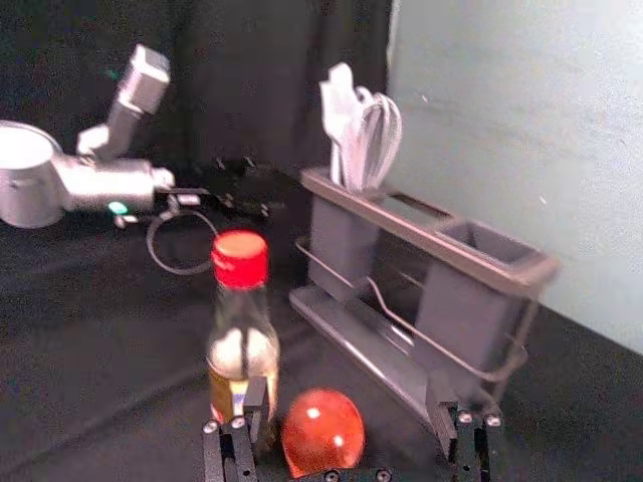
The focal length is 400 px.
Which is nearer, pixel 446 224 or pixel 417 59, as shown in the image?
pixel 446 224

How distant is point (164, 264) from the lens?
1.673 feet

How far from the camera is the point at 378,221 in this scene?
1.059 feet

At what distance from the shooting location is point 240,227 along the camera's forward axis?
628 mm

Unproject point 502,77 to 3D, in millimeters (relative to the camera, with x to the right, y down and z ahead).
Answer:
(355, -321, 766)

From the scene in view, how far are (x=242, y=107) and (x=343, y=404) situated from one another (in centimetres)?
75.3

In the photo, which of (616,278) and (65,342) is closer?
(65,342)

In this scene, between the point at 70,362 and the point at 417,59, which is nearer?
the point at 70,362

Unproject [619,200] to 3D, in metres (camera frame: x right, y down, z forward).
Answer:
(0.511, -0.071, 0.671)

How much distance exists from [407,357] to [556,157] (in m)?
0.554

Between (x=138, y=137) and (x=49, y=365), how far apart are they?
0.569 metres

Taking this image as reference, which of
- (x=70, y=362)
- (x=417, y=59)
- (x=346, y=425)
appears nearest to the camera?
(x=346, y=425)

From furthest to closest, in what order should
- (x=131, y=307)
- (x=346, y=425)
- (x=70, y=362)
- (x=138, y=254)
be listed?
(x=138, y=254)
(x=131, y=307)
(x=70, y=362)
(x=346, y=425)

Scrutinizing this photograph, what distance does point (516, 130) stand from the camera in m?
0.771

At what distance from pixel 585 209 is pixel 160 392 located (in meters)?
0.749

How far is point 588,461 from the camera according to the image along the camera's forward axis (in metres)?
0.326

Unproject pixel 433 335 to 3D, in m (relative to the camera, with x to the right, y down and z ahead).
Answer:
(0.090, 0.075, 0.316)

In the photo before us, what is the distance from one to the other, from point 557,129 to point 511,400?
55.2cm

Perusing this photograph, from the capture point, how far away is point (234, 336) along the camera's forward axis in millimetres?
240

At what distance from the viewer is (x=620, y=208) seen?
26.48 inches

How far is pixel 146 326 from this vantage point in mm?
407

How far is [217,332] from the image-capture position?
244 mm

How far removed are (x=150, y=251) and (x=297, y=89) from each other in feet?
1.877
